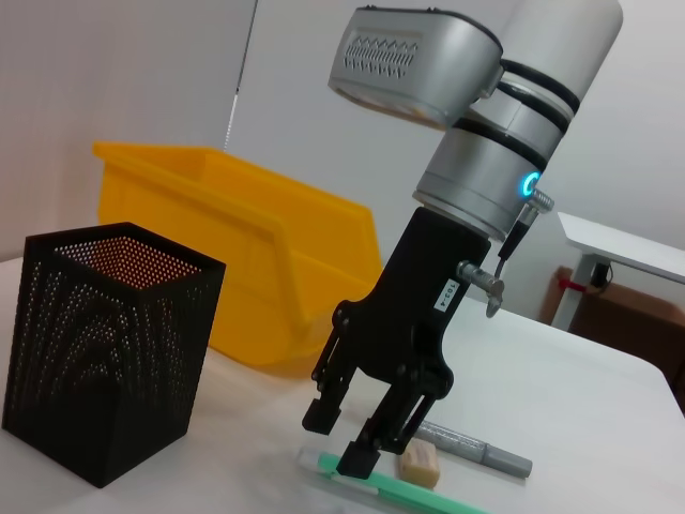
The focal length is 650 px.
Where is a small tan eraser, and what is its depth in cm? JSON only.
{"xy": [420, 470], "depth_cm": 40.0}
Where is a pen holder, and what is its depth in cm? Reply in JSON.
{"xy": [118, 305], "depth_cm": 30.2}
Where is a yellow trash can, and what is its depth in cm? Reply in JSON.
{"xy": [210, 190], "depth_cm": 46.6}
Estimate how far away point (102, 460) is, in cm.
32.6
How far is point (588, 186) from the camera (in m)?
2.552
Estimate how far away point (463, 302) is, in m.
0.791
